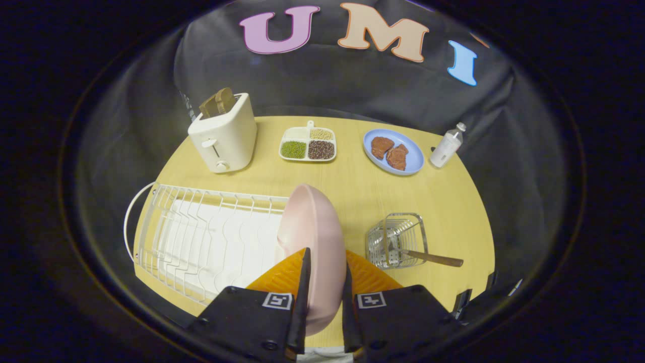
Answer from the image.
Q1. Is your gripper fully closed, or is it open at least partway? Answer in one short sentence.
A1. My gripper is open partway, with its fingers apart on either side of an object.

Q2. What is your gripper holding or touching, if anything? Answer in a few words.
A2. A pink plate or shallow bowl

Q3. how much deeper in the frame is the small bottle @ (446,146) than the white toaster @ (224,136)
(Unit: centimeters)
A3. 11.3 centimeters

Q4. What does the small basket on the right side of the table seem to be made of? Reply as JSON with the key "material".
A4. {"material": "metal wire"}

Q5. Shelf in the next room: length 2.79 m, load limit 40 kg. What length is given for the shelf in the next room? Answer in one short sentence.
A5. The shelf in the next room is 2.79 m long.

